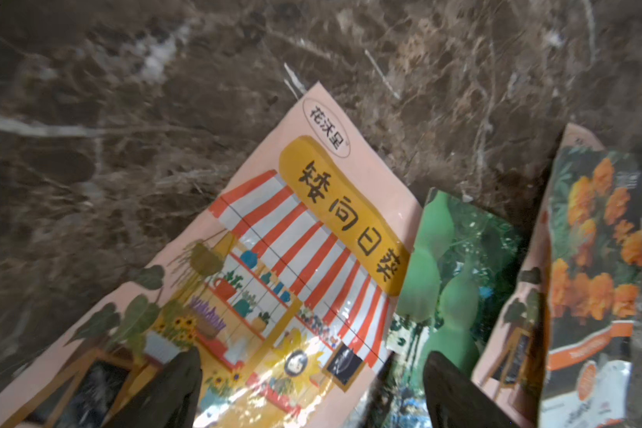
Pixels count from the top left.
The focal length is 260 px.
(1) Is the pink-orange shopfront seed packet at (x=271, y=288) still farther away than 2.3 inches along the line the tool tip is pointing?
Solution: no
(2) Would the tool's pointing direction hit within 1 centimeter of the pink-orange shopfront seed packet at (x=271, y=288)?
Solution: no
